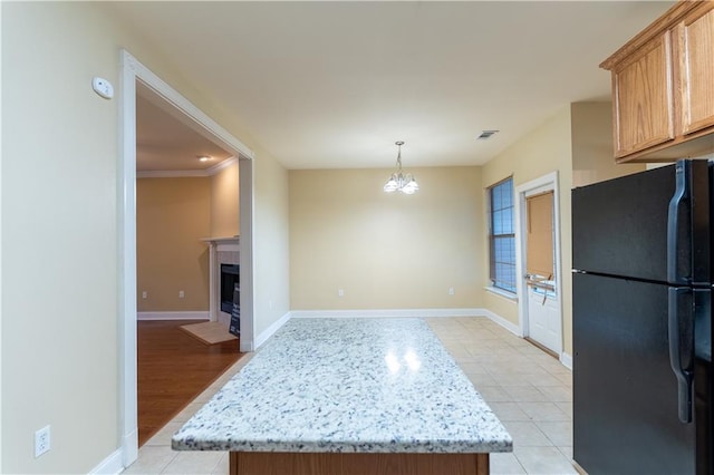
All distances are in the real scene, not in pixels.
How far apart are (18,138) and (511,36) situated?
105 inches

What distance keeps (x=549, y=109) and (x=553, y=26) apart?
1.59 m

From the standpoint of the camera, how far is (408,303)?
6141mm

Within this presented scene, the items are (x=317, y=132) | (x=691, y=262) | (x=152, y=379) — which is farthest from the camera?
(x=317, y=132)

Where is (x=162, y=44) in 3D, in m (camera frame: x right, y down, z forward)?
(-1.28, -1.27, 2.32)

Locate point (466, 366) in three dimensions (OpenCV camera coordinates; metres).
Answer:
(1.16, 1.36, 3.71)

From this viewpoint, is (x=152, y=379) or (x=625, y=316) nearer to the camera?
(x=625, y=316)

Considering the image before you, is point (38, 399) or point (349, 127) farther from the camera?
point (349, 127)

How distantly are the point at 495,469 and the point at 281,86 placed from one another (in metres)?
3.10

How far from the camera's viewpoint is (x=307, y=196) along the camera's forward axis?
245 inches

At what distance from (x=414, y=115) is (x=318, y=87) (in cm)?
115

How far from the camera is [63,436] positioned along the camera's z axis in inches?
64.1

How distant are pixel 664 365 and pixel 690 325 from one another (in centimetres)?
22

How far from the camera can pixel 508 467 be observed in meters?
2.06

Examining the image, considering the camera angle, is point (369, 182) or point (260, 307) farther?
point (369, 182)

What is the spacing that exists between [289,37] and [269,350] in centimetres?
194

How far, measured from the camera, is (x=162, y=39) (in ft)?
7.45

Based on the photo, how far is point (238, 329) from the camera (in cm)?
508

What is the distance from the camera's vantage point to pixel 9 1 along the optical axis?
4.67ft

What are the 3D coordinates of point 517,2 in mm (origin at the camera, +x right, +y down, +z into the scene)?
(890, -1305, 1959)

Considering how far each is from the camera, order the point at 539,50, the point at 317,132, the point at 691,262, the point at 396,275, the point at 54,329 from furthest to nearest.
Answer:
the point at 396,275, the point at 317,132, the point at 539,50, the point at 54,329, the point at 691,262

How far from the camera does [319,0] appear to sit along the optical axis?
193 cm

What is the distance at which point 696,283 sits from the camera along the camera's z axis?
1.32 meters
